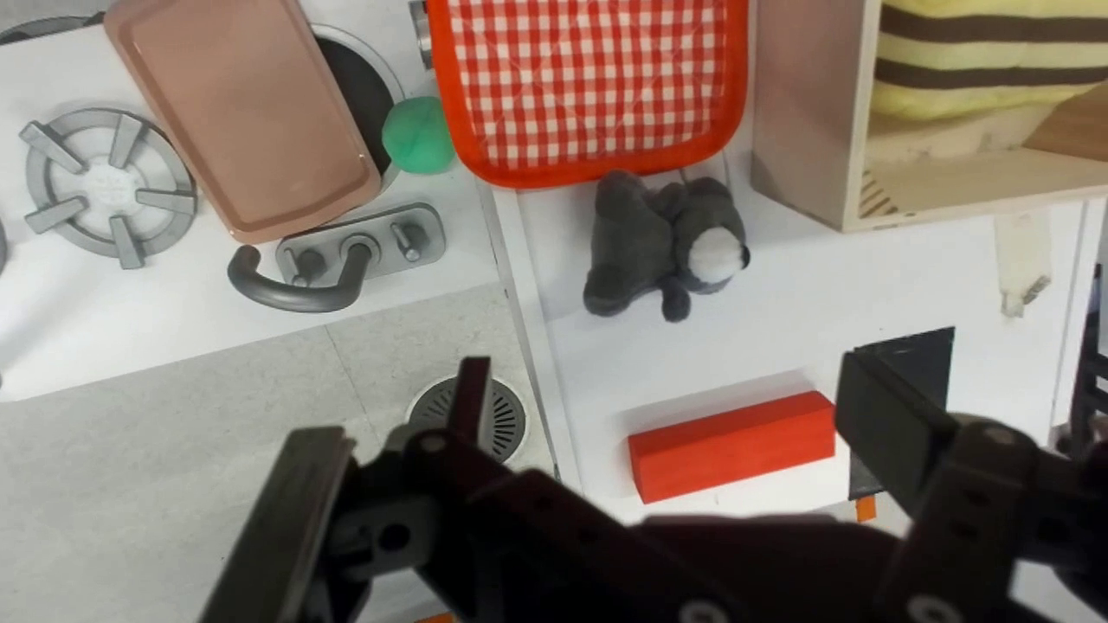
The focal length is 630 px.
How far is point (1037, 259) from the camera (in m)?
0.278
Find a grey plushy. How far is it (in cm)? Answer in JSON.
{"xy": [627, 238], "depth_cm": 21.9}
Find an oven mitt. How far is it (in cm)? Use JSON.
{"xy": [589, 82], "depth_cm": 21.8}
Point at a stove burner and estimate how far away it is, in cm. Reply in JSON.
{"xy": [109, 185], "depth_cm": 55.2}
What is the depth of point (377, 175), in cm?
57.9
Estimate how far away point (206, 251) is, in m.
0.595
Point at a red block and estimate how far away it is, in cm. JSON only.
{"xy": [736, 446], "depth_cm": 27.6}
